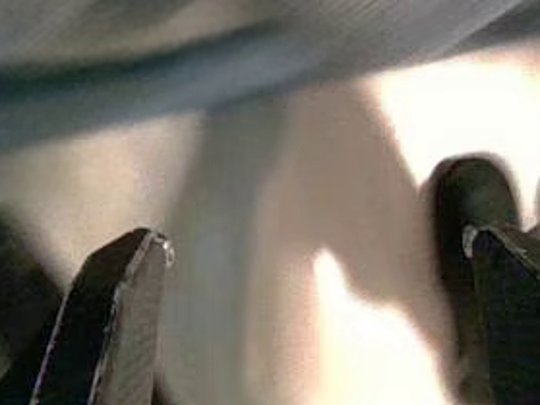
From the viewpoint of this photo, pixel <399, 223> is 65.4 centimetres away.
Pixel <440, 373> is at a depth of 64.0 centimetres.
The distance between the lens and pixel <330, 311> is 63.6 centimetres.
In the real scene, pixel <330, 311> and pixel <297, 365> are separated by 5.0 centimetres, point to point.
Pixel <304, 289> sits 63.6 centimetres from the camera.
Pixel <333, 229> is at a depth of 64.6 centimetres.
